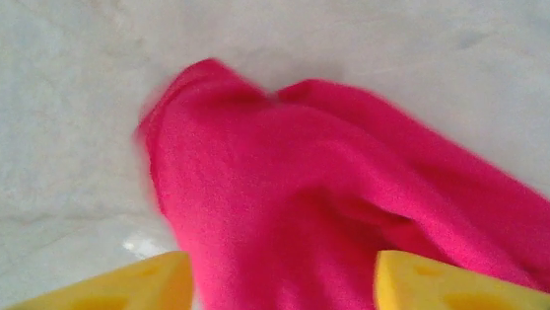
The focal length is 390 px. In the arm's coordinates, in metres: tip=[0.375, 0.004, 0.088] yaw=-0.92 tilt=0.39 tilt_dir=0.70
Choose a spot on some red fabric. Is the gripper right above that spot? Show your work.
Red fabric: pixel (283, 189)
Where the gripper would land: (286, 213)
Error right in the image ≈ -0.001 m
Error up in the image ≈ 0.008 m
Image right, in the arm's axes = (cos(yaw), sin(yaw)) = (cos(-0.92), sin(-0.92)) = (0.606, -0.796)
Image up, in the arm's axes = (-sin(yaw), cos(yaw)) = (0.796, 0.606)
Move = error right × image right + error up × image up = -0.001 × (0.606, -0.796) + 0.008 × (0.796, 0.606) = (0.006, 0.006) m
Target = tip + move = (0.375, 0.004) + (0.006, 0.006) = (0.381, 0.010) m
Length of the move = √(0.006² + 0.006²) = 0.008 m
Lined up (within 0.02 m)? 0.008 < 0.02, so yes
